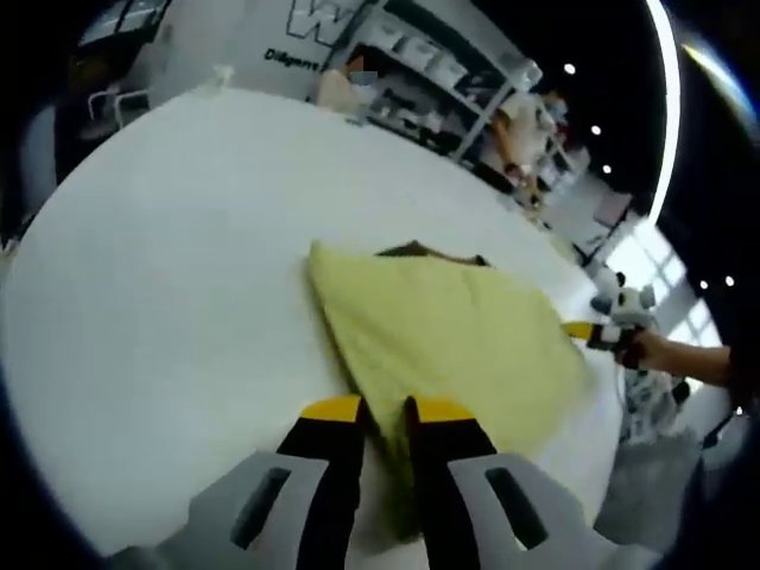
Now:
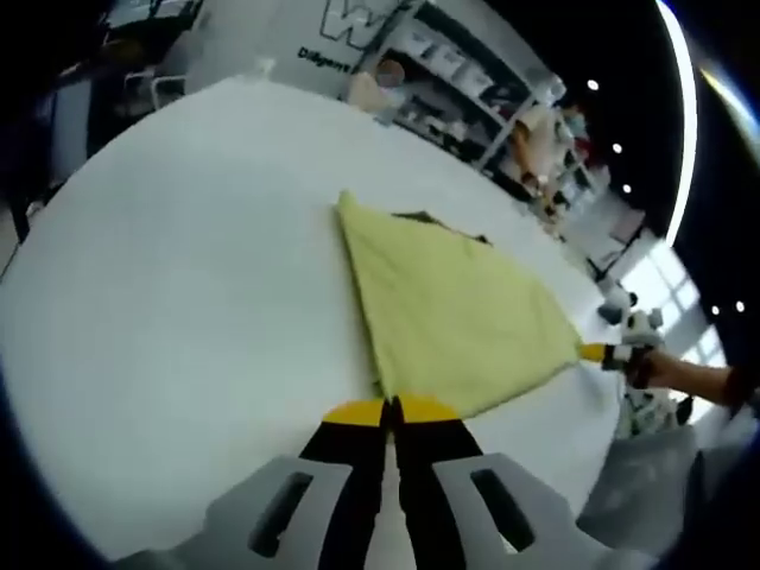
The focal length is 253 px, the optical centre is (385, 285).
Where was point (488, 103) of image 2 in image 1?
[463, 93]
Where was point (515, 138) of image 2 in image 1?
[496, 128]
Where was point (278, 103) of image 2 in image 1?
[236, 119]
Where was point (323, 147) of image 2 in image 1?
[297, 184]
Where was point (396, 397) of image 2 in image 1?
on the gripper
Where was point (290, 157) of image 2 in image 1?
[251, 216]
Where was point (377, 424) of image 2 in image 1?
on the gripper
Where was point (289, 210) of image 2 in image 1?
[266, 350]
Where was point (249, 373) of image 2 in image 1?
out of view
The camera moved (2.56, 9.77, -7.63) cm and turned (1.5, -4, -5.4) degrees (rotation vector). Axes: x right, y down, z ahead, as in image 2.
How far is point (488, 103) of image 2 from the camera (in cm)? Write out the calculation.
In image 1: (463, 93)
Lens distortion: too large to triangulate
Depth by eye ≈ 226.4 cm
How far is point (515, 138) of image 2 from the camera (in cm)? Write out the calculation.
In image 1: (496, 128)
Lens distortion: too large to triangulate
Depth by eye ≈ 123.6 cm
